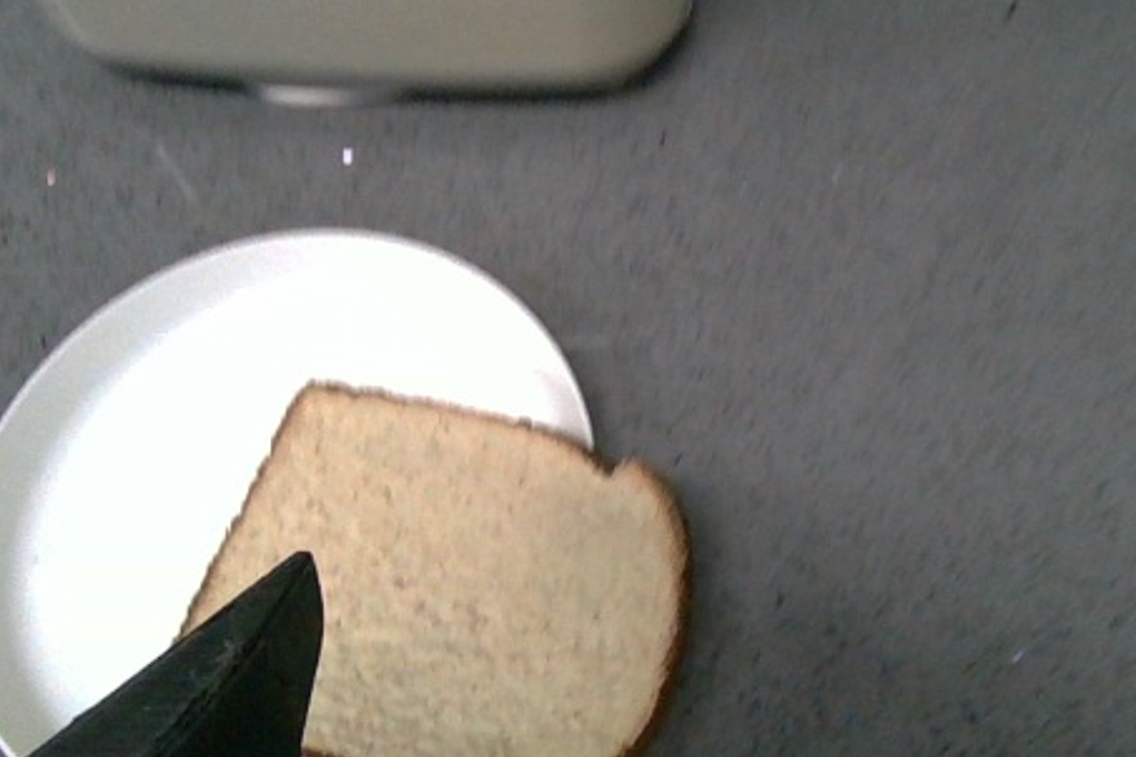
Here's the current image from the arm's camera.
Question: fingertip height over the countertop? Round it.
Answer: 8in

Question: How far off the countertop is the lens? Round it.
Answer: 11in

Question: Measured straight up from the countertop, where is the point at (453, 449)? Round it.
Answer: 1in

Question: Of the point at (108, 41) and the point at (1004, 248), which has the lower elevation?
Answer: the point at (1004, 248)

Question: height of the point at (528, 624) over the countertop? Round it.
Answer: 1in

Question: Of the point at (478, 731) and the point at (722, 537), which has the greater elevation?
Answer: the point at (478, 731)

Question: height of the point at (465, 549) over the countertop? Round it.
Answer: 1in

